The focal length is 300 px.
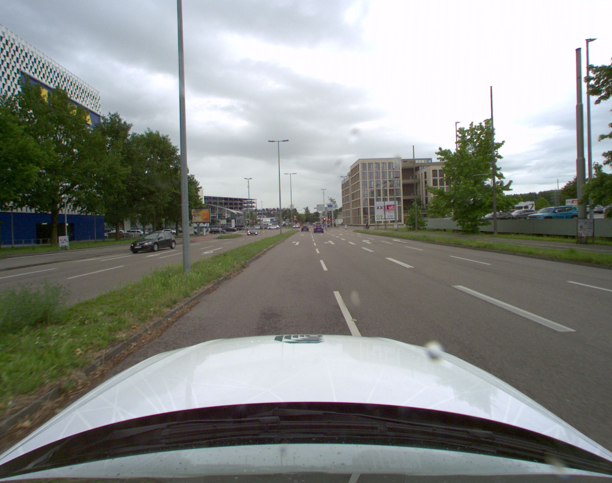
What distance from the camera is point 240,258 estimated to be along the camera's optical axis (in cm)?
1151

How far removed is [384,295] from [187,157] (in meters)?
6.24

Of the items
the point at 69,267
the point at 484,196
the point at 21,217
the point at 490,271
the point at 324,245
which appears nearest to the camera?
the point at 490,271

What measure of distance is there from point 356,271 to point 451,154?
21.4 meters

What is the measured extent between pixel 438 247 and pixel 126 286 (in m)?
16.5

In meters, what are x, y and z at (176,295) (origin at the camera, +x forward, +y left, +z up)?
(5.75, 2.55, -1.03)

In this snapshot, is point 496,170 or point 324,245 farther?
point 496,170

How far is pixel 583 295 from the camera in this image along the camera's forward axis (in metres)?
6.26

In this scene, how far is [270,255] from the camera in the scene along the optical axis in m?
15.4

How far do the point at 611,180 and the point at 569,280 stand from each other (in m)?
7.85

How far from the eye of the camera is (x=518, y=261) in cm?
1141

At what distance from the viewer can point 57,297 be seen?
4.26 m

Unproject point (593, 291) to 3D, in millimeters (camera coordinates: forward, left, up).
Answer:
(6628, -6126, -1026)

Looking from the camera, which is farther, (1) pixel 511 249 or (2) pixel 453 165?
(2) pixel 453 165

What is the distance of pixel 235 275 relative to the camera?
29.7 ft

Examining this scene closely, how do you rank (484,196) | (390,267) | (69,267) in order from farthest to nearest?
(484,196), (69,267), (390,267)

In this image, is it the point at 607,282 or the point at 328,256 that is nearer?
the point at 607,282

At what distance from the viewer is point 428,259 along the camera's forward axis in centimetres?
1265

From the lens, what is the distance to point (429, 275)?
8831 mm

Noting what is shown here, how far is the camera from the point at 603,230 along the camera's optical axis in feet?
69.4

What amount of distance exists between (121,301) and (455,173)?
2872 centimetres

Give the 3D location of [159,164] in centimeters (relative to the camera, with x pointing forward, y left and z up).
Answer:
(4524, 2331, 1211)

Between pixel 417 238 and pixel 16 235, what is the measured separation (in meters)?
50.2
